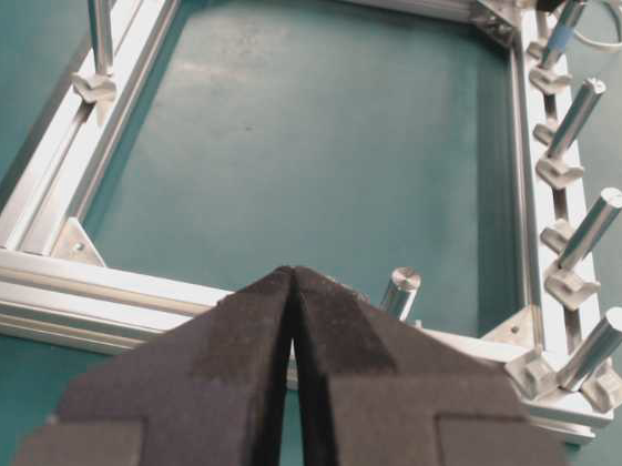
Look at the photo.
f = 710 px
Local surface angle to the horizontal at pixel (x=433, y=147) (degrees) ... 0
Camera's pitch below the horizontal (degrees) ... 49
